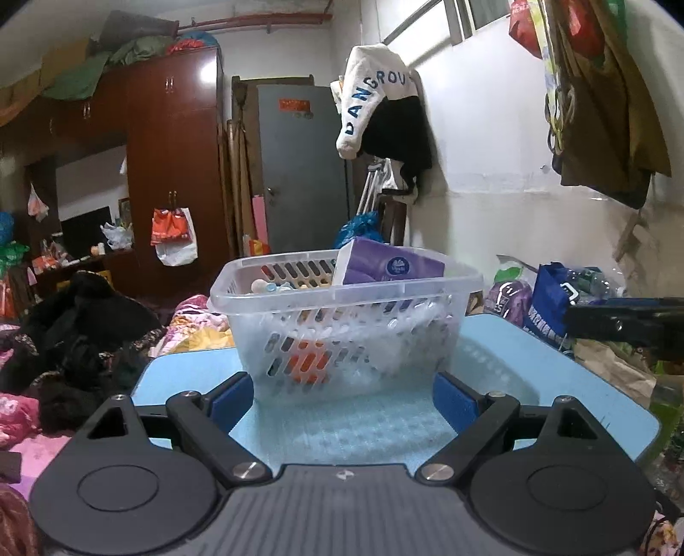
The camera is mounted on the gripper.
**Question:** please estimate depth for the spot at (291,147)
A rough figure will do. Answer in a sentence.
**Answer:** I'd say 2.5 m.

**Question:** From the viewpoint of this shot, is the spot at (299,138) under 2 m away? Write 1 for yes and 0 for no.
**Answer:** 0

**Question:** How far away does the spot at (99,261) sit from the point where this was shot? A rough figure will do. Answer in a sentence.
**Answer:** The spot at (99,261) sits about 2.1 m away.

**Question:** Tell me the distance between the camera and the spot at (225,185). A rough figure will do. Tell me briefly.
**Answer:** 2.3 m.

**Question:** Tell me the distance from the viewpoint to the spot at (561,315). A rough figure will do. Answer in a sentence.
**Answer:** The depth is 0.7 m.

**Question:** Please tell me whether the spot at (371,359) or the spot at (404,165) is farther from the camera. Answer in a sentence.
**Answer:** The farther one is the spot at (404,165).

